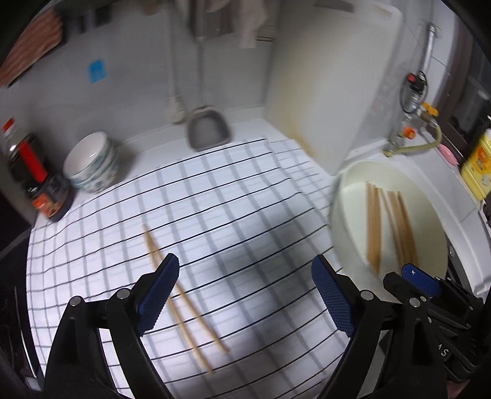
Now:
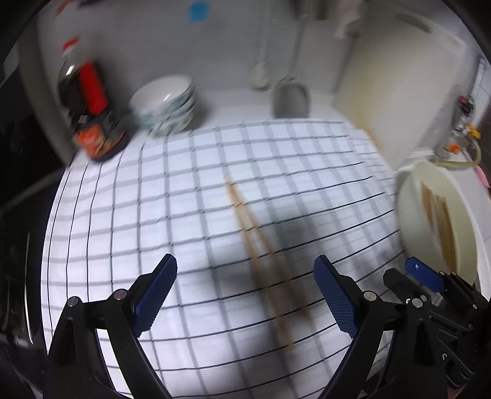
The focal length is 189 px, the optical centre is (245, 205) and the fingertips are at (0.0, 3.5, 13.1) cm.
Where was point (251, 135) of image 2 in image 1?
[165, 178]
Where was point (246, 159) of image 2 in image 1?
[163, 204]
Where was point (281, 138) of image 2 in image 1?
[195, 175]
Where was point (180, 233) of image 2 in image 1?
[114, 281]
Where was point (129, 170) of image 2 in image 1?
[74, 227]
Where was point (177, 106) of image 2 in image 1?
[97, 167]
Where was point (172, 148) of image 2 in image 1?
[102, 203]
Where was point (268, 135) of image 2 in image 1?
[182, 174]
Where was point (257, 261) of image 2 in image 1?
[171, 300]
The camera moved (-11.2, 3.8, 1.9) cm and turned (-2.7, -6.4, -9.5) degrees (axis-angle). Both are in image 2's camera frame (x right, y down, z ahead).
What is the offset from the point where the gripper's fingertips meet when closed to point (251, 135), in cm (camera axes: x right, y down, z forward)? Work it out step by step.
Match in image 1: (165, 178)
Lens distortion: too large to triangulate
Depth by eye ≈ 32.6 cm
Right of the camera ≈ 1.1 cm
Down from the camera ≈ -12.7 cm
Offset = (right, down, depth) − fingertips = (1.1, -12.7, 32.6) − (0.0, 3.5, 13.1) = (1.1, -16.2, 19.5) cm
Would the fingertips close on that exact spot? no
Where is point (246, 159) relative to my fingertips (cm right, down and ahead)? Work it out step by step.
Match in image 1: (163, 204)
Lens distortion: too large to triangulate
Depth by eye ≈ 30.9 cm
Right of the camera ≈ 0.3 cm
Down from the camera ≈ -7.6 cm
Offset = (right, down, depth) − fingertips = (0.3, -7.6, 30.9) − (0.0, 3.5, 13.1) = (0.3, -11.1, 17.8) cm
Would the fingertips close on that exact spot? no
